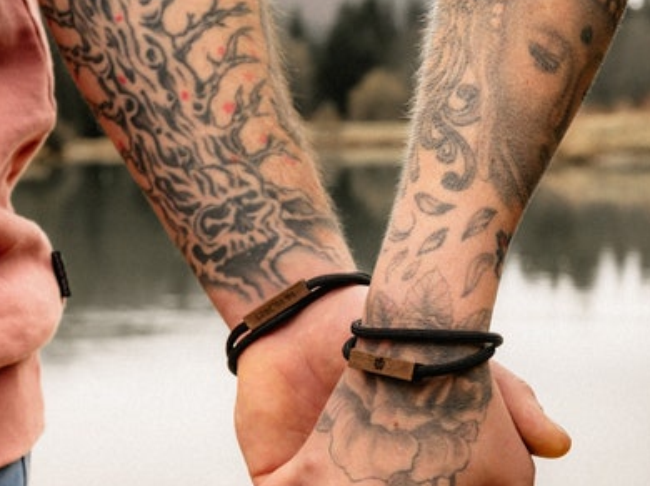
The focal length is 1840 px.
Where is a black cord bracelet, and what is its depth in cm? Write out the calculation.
Location: (417, 337)
Endpoints: (342, 353), (500, 345)
Size in pixels = √((500 − 342)² + (353 − 345)²) = 158 px
Actual size ≈ 6.9 cm
Distance = focal length × actual size / size in pixels = 1840 × 6.9 / 158 = 80.4 cm
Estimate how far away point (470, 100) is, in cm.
81.8
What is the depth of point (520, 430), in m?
0.84
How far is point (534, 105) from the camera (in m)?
0.82
